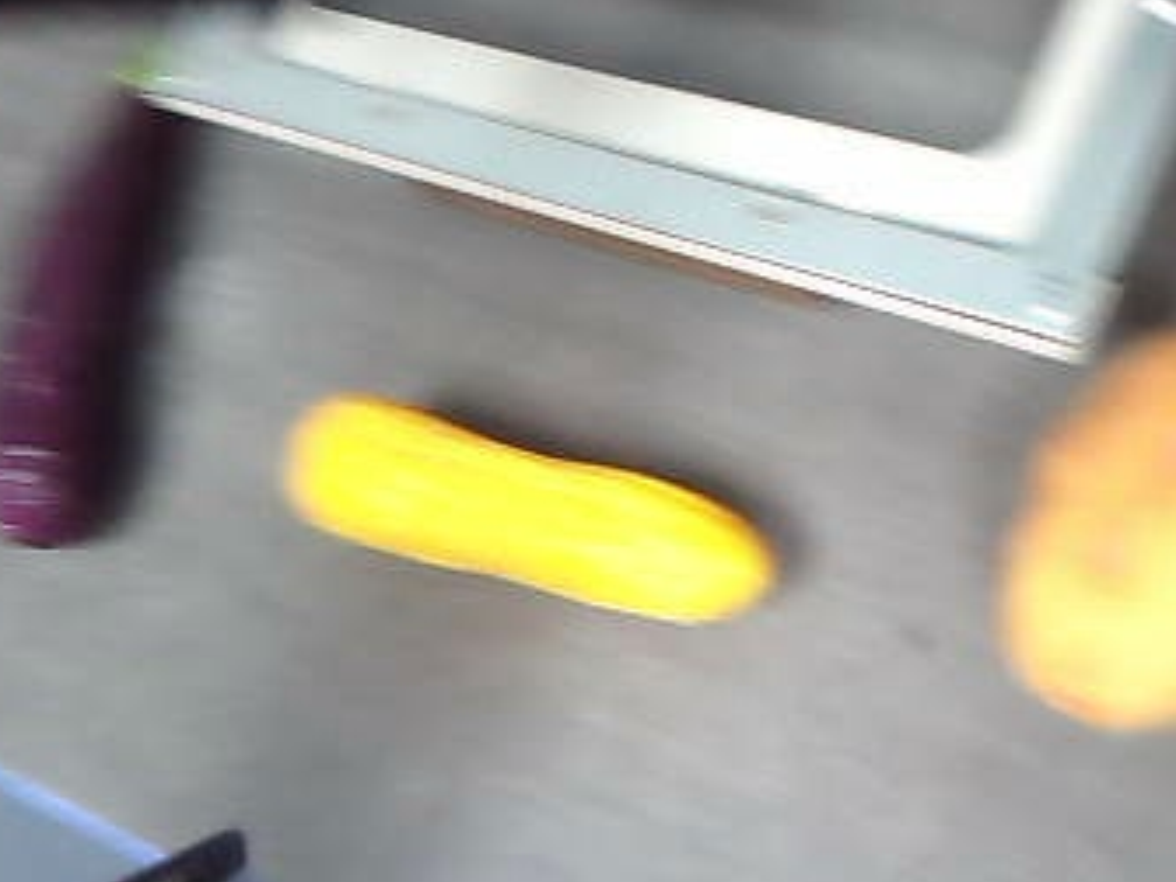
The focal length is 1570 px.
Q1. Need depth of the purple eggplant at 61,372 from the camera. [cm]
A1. Roughly 44.8 cm from the viewpoint.

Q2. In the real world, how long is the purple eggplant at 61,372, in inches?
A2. Around 5.4 in, longest side.

